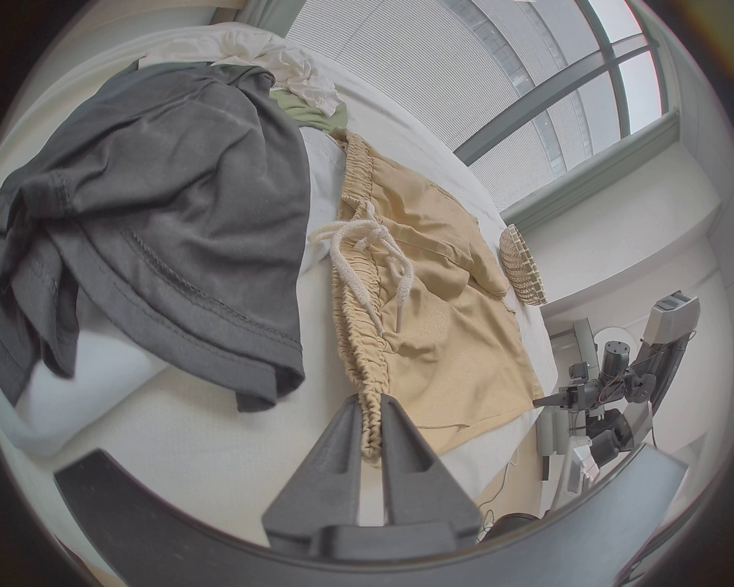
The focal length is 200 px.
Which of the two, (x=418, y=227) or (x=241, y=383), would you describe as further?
(x=418, y=227)

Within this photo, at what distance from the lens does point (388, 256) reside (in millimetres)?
149

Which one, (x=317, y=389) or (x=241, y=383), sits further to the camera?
(x=317, y=389)

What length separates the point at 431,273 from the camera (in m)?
0.198

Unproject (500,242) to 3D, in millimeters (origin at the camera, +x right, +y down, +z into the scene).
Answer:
(424, -162, 543)

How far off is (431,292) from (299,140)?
0.183 m

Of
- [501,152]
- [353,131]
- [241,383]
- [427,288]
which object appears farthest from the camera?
[501,152]

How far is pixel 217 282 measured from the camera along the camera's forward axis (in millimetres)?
80

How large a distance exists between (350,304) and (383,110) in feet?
2.049

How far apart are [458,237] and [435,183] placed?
0.670 feet

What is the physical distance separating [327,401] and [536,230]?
234.5 centimetres

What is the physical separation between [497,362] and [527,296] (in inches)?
14.15

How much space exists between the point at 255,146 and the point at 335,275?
0.097 m

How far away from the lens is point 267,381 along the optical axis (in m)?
0.081

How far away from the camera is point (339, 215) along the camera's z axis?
6.33 inches

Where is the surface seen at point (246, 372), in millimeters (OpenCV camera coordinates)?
(-53, 35, 76)

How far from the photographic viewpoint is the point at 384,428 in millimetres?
65

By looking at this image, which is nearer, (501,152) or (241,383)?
(241,383)

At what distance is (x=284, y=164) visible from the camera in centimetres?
11.2

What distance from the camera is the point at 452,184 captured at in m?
0.519

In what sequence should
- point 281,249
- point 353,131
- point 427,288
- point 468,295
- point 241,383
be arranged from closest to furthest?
1. point 241,383
2. point 281,249
3. point 427,288
4. point 468,295
5. point 353,131

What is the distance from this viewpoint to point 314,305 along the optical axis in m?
0.137

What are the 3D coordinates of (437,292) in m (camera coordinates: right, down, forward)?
(0.078, -0.002, 0.209)
